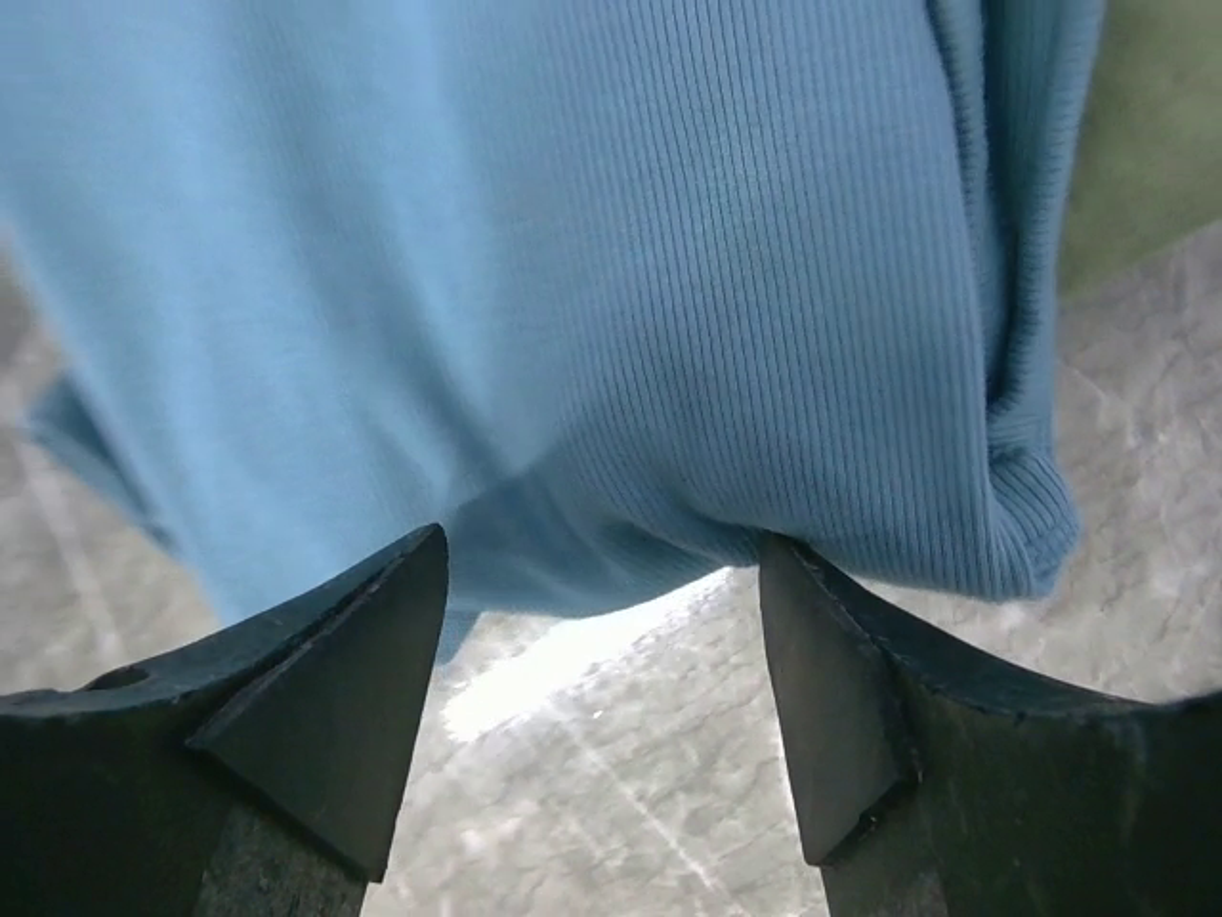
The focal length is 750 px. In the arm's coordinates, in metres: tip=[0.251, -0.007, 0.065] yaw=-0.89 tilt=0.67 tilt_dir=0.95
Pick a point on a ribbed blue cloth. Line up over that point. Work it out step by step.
Ribbed blue cloth: at (608, 287)
Going straight down, the gripper lands at: (603, 542)
Offset right in the picture: about 0.005 m
Offset up in the picture: about 0.051 m
Picture right, in the arm's axes = (cos(yaw), sin(yaw)) = (cos(-0.89), sin(-0.89)) = (0.629, -0.777)
Picture up, in the arm's axes = (-sin(yaw), cos(yaw)) = (0.777, 0.629)
Move = offset right * picture right + offset up * picture up = 0.005 * (0.629, -0.777) + 0.051 * (0.777, 0.629) = (0.043, 0.028) m
Goal = tip + move = (0.251, -0.007) + (0.043, 0.028) = (0.294, 0.021) m
Length of the move = sqrt(0.043^2 + 0.028^2) = 0.051 m
Lined up to begin with (within 0.02 m)? 0.051 >= 0.02, so no
